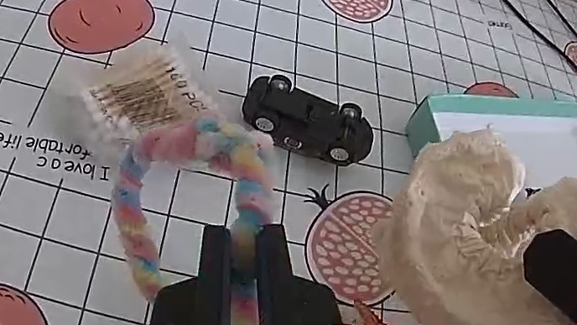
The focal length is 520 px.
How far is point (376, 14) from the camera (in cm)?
38.9
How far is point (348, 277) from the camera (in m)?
0.254
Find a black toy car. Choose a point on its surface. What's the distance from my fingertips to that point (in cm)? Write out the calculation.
Where the fingertips would meet: at (235, 245), depth ≈ 13.1 cm
Black toy car: at (305, 124), depth ≈ 27.8 cm
Forward = object depth - fingertip depth = 27.8 - 13.1 = 14.7 cm
Right of the fingertips ≈ 3.7 cm
Down from the fingertips ≈ -2.7 cm
Total distance = sqrt(forward^2 + right^2 + down^2) = sqrt(14.7^2 + 3.7^2 + (-2.7)^2) = 15.4 cm
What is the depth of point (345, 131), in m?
0.283
